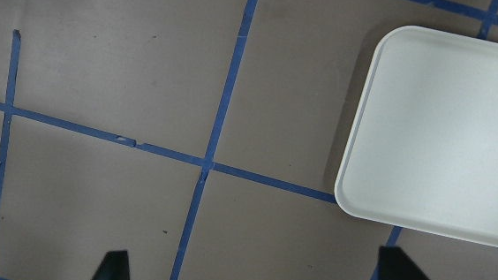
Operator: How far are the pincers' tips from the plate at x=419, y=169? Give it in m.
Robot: Something like 0.366 metres.
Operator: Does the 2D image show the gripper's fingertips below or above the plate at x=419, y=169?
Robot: The gripper's fingertips appear below the plate at x=419, y=169 in the 2D image.
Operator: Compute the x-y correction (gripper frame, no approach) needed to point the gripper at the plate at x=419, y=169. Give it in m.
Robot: Move 0.210 metres right and 0.042 metres down.
